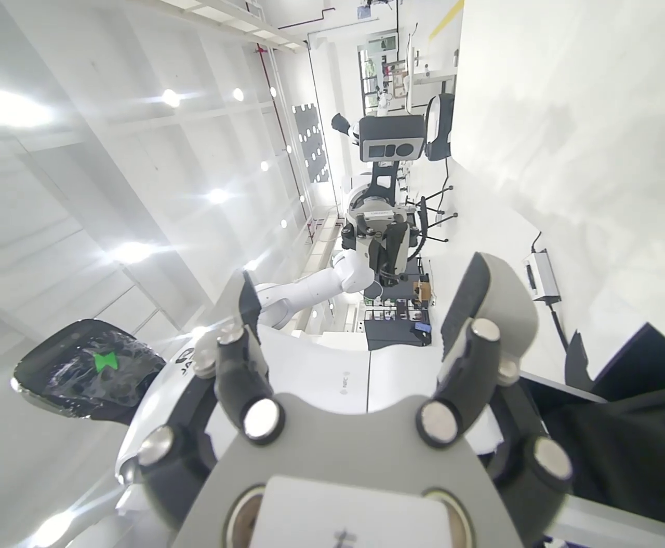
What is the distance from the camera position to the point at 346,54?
570.4cm

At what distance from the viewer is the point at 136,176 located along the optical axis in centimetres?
401.2

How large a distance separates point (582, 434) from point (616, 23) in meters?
0.65

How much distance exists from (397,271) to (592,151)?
18.7cm

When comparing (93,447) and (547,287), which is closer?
(547,287)

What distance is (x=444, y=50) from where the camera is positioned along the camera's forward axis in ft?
9.57

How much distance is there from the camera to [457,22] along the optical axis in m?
2.39

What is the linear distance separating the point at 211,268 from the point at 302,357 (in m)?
5.66

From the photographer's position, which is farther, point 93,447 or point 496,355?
point 93,447

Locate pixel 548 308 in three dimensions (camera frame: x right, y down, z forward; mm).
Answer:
(1022, 272, 1207)

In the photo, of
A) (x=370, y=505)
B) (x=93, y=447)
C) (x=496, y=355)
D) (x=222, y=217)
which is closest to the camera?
(x=370, y=505)

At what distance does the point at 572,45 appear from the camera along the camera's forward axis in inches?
8.06

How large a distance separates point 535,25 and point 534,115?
0.09 m

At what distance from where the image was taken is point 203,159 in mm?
5038

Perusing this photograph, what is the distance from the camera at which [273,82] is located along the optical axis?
21.367 feet

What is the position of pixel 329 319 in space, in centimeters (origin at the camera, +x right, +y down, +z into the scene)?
(-63.8, 177.0, 651.4)

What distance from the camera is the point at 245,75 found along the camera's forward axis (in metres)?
5.91

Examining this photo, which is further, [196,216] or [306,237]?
[306,237]

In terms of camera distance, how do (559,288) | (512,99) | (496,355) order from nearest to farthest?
(496,355)
(512,99)
(559,288)

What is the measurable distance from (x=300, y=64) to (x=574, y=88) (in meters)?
7.92

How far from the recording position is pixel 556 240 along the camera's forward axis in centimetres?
23.5

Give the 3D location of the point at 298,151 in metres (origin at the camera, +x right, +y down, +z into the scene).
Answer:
(-1.694, -3.292, 7.250)

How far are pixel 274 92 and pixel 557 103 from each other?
8.21 m
